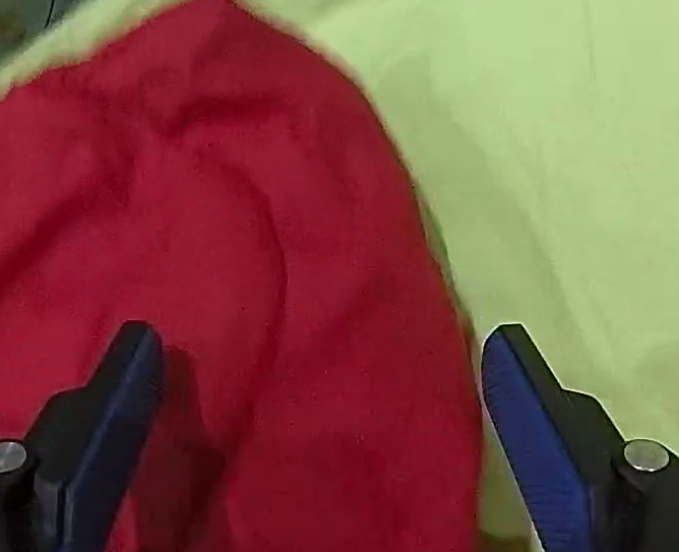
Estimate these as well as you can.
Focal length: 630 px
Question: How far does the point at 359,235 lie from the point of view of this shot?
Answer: That's 13.8 centimetres.

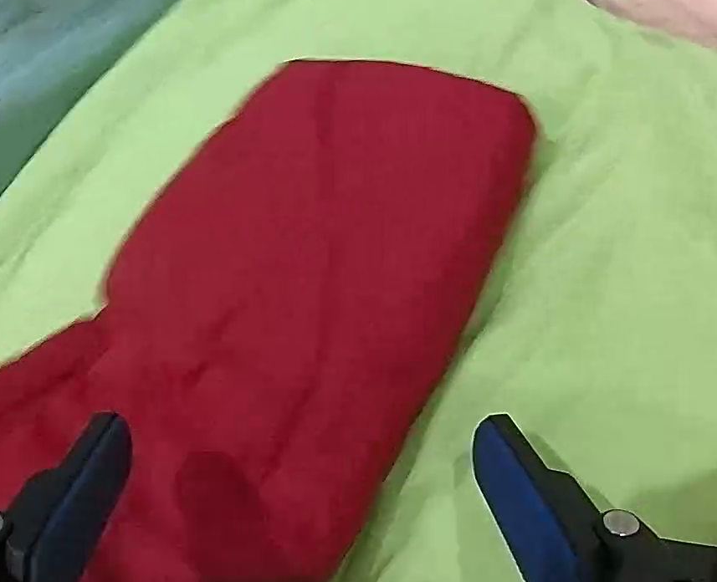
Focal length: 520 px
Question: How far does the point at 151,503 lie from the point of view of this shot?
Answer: That's 12.3 centimetres.

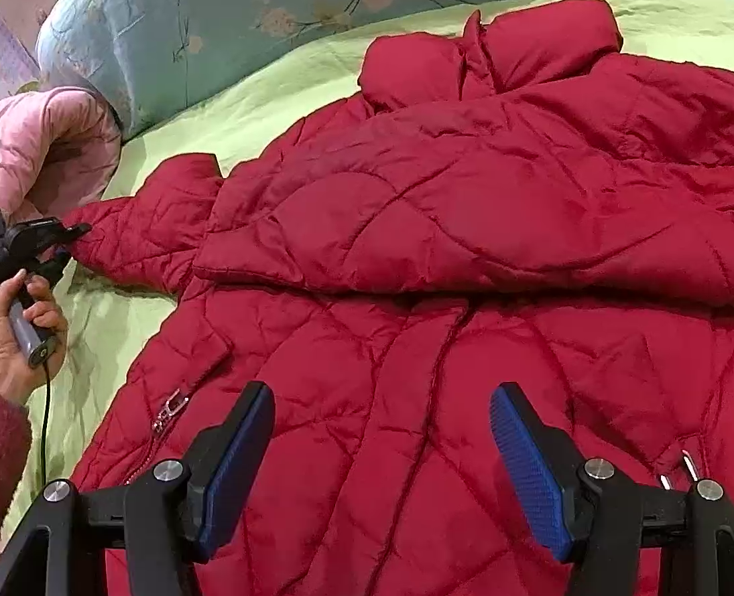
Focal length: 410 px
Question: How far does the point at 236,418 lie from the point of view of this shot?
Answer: That's 9.6 centimetres.

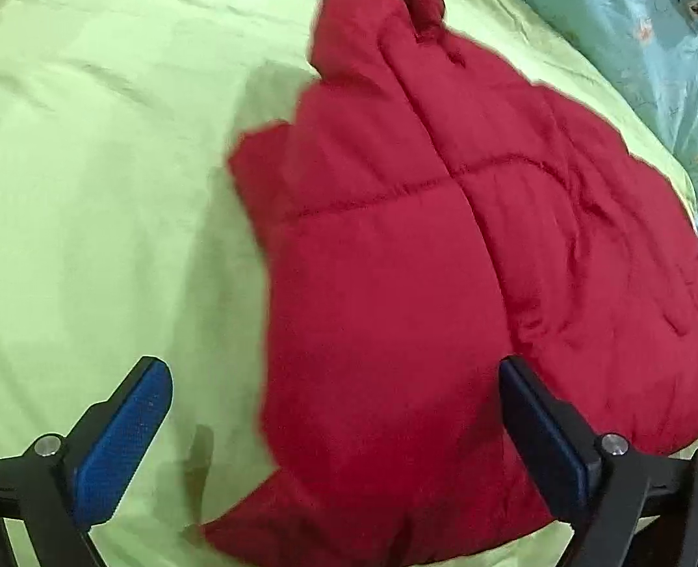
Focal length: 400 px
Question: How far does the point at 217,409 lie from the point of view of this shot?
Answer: That's 15.6 centimetres.

